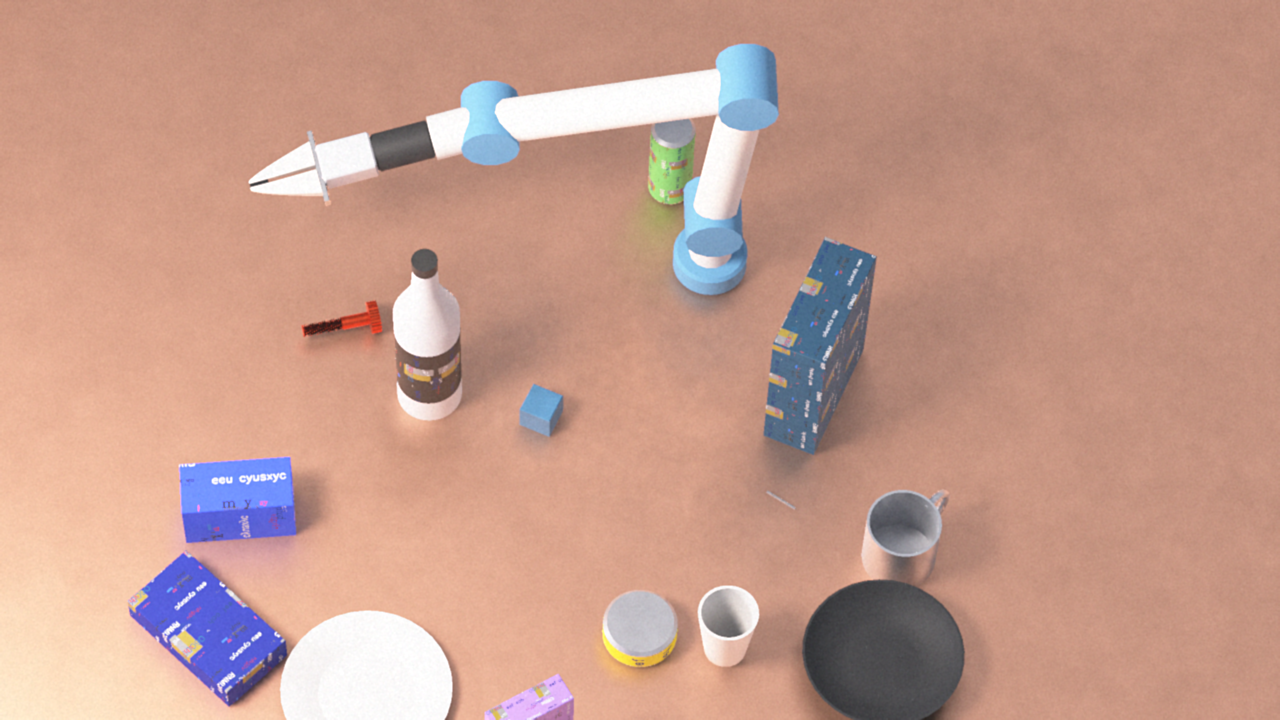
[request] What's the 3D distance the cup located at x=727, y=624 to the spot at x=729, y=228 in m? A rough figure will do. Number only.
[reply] 0.5
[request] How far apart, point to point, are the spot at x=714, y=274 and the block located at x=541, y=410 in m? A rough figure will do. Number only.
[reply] 0.3
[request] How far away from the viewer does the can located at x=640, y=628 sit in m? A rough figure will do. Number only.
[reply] 4.7
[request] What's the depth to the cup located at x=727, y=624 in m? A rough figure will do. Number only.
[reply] 4.7
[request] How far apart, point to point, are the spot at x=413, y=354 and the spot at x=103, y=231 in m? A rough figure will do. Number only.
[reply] 0.5
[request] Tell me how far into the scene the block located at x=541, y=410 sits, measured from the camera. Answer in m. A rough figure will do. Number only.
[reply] 4.8
